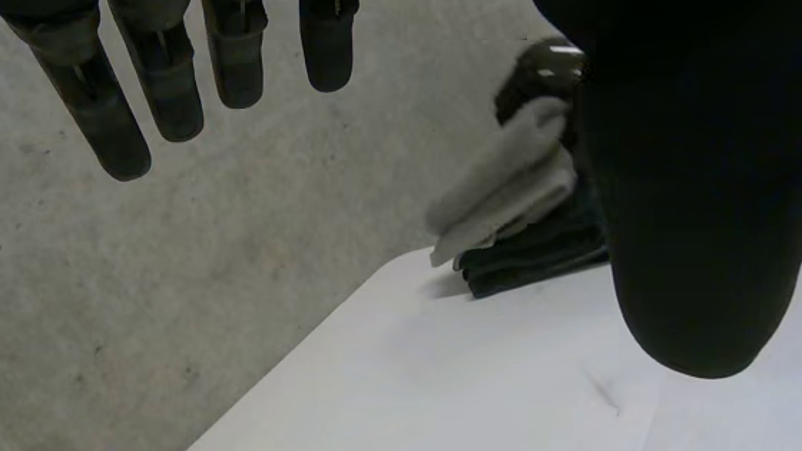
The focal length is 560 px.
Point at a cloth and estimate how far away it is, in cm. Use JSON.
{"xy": [523, 178], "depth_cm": 56.9}
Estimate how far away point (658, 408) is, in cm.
35.8
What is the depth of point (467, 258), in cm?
65.4
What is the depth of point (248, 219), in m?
0.83
